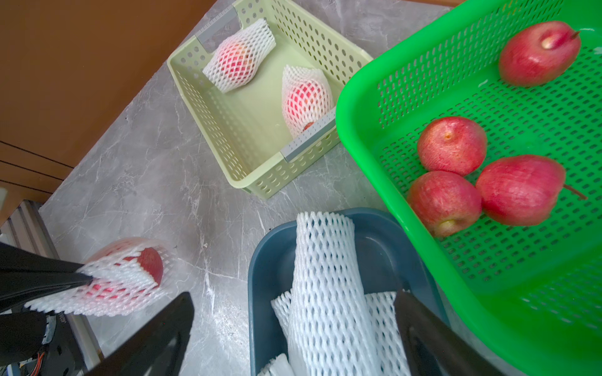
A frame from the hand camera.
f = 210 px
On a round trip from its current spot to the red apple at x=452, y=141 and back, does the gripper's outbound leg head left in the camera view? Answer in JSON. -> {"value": "no"}
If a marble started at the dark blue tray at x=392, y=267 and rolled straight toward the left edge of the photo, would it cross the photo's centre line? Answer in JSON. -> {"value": "yes"}
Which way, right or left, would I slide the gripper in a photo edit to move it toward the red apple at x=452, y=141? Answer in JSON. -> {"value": "right"}
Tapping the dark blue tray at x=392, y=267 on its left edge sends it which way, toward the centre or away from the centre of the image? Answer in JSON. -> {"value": "away from the centre"}
